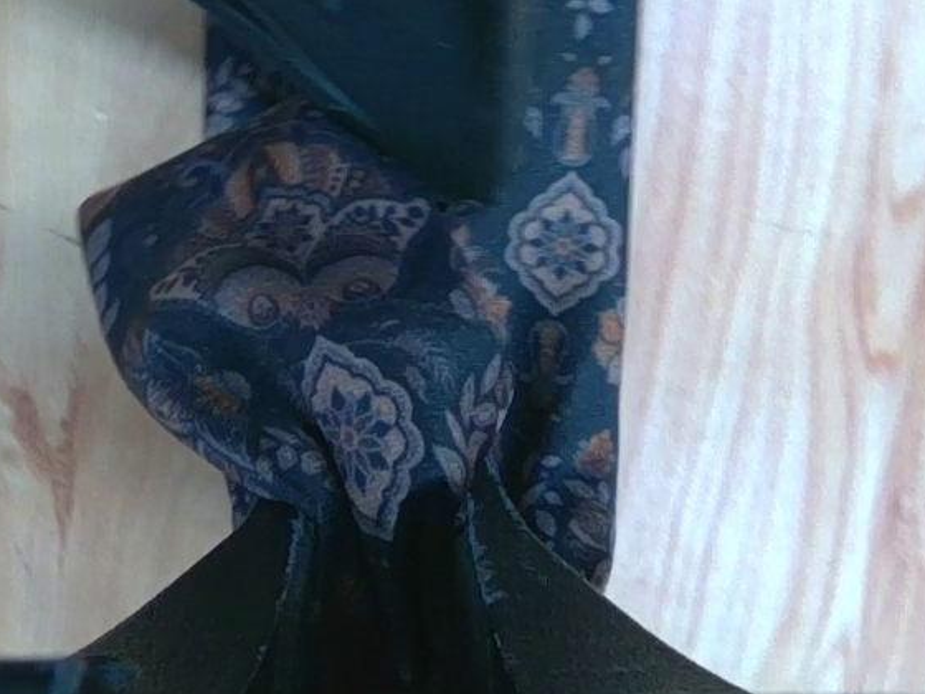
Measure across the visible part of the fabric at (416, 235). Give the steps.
True span ≈ 7.6 cm
Endpoints: (81, 222), (625, 244)
Span in the image = sqrt((625 - 81)^2 + (244 - 222)^2) = 544 px
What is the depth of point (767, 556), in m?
0.174
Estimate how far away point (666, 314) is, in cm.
16.7
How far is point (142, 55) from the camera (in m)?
0.159
